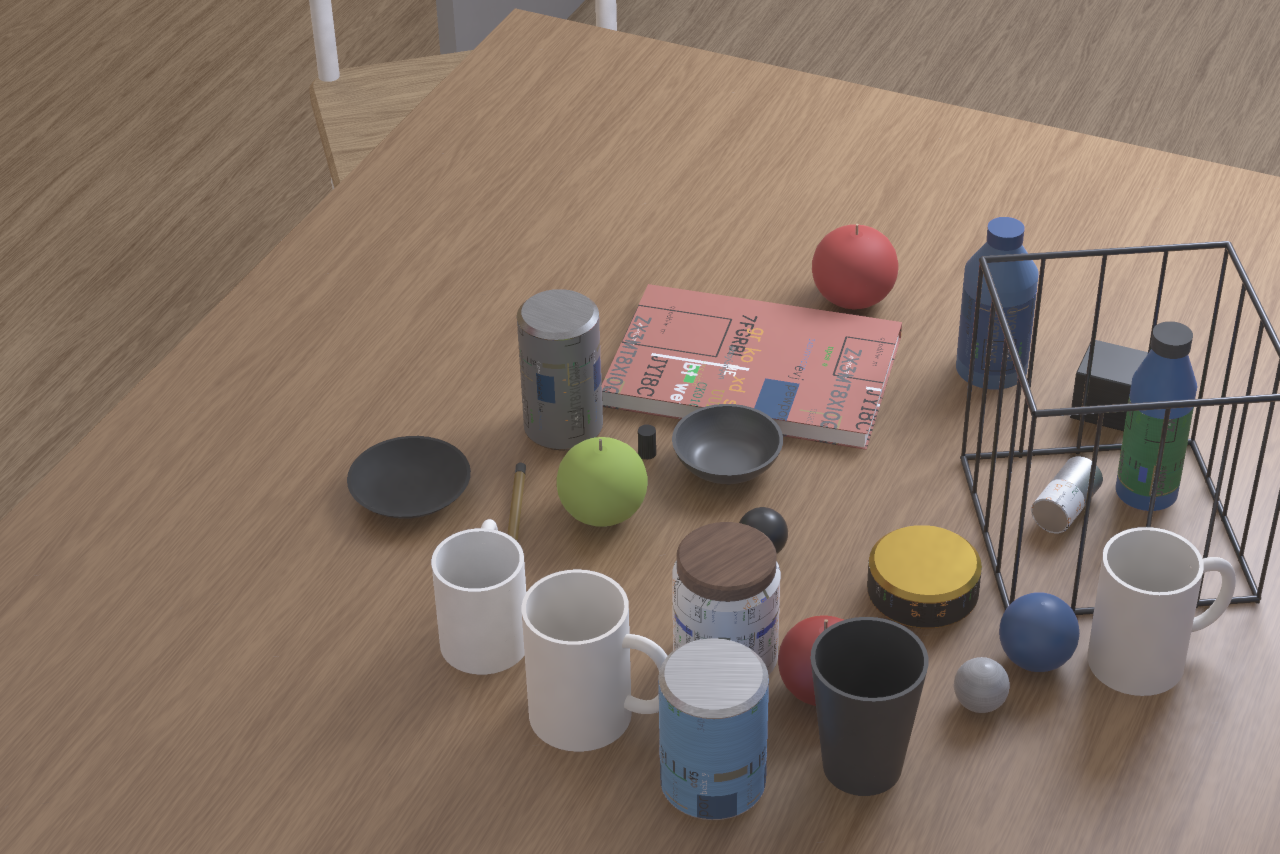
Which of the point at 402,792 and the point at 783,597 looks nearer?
the point at 402,792

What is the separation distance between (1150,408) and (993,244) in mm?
307

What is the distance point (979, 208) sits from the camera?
213.6 centimetres

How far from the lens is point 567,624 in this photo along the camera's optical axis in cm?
163.8

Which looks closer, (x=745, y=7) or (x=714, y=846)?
(x=714, y=846)

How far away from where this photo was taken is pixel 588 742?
5.300 feet

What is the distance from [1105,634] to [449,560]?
48.0cm

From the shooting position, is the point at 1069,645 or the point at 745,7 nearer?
the point at 1069,645

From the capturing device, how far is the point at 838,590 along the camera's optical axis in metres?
1.743

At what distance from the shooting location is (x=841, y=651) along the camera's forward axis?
1.575 metres

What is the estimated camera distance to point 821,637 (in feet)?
5.093

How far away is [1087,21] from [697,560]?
263.6 centimetres

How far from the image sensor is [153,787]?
5.254ft

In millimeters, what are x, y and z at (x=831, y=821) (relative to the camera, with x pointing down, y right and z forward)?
(272, 132, 1567)

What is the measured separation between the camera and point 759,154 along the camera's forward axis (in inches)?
87.14

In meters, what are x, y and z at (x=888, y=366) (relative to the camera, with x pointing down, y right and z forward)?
(-0.051, 0.210, 1.927)

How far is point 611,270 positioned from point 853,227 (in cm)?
22.8
